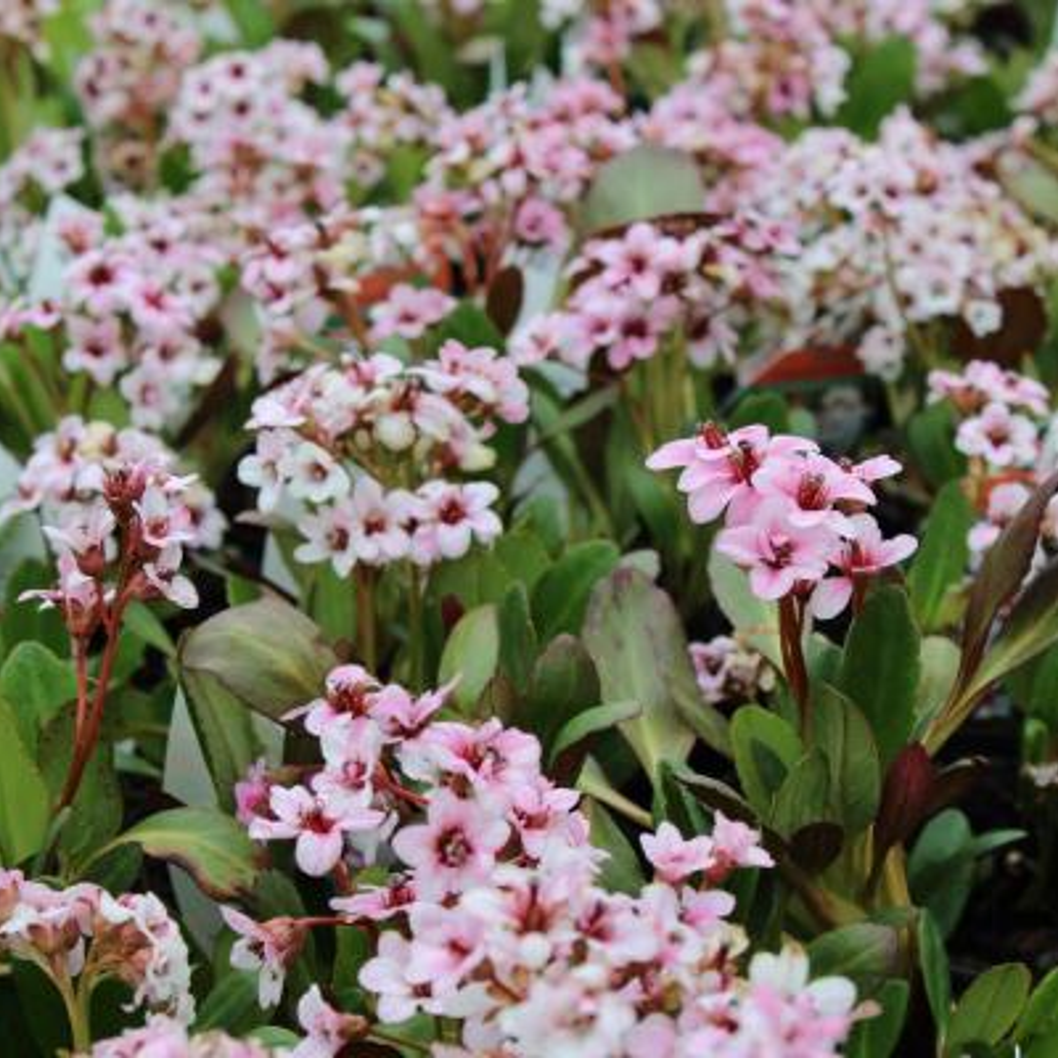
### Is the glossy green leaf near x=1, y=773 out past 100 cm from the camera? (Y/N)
N

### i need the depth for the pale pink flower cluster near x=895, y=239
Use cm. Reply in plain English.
The z-distance from the camera to the pale pink flower cluster near x=895, y=239 is 99.3 cm.

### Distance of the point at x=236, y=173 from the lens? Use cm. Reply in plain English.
In camera coordinates, the point at x=236, y=173 has a depth of 108.7 cm.

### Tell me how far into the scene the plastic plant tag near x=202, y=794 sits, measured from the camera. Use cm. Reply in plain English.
Seen from the camera, the plastic plant tag near x=202, y=794 lies at a depth of 80.0 cm.

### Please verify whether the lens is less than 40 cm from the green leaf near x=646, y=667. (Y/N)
N

